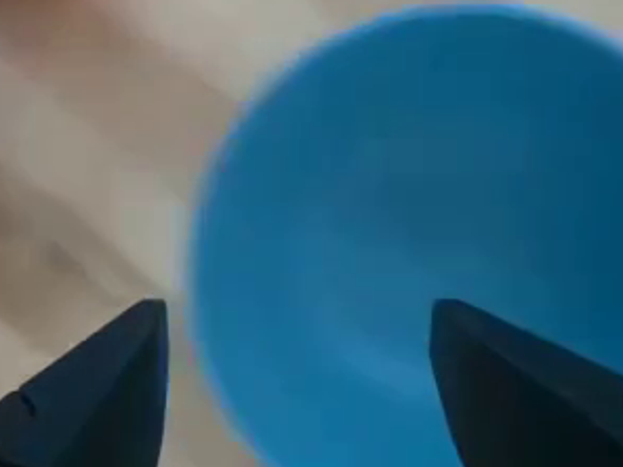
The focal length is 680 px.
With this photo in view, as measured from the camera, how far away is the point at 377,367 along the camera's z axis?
0.268 meters

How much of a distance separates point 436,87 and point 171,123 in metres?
0.100

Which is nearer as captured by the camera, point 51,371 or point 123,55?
point 51,371

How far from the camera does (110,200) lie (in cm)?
26.8

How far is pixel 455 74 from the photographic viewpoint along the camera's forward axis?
0.235 meters

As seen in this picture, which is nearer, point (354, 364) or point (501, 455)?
point (501, 455)

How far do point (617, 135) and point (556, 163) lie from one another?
0.023 metres

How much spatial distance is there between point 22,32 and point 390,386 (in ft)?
0.656

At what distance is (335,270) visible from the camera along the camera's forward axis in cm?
26.5

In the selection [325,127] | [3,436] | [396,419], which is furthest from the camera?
[396,419]

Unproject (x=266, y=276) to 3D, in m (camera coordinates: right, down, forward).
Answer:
(-0.017, 0.016, 0.251)

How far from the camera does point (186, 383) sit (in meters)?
0.275

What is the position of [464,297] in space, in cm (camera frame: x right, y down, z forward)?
(5.6, 2.4, 26.3)

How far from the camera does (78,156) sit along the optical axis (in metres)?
0.267

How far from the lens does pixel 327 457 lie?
234mm

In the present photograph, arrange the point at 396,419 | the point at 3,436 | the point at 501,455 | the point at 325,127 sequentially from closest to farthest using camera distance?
1. the point at 3,436
2. the point at 501,455
3. the point at 325,127
4. the point at 396,419

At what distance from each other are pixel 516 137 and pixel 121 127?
0.148m

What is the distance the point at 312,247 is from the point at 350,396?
57 millimetres

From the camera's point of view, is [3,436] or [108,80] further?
[108,80]

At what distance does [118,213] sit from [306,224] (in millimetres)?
75

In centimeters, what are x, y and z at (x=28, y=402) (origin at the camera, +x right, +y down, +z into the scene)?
(-2.9, 1.7, 6.8)

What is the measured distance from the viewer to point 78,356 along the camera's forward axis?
8.1cm

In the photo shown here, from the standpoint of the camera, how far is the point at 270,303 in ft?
0.827
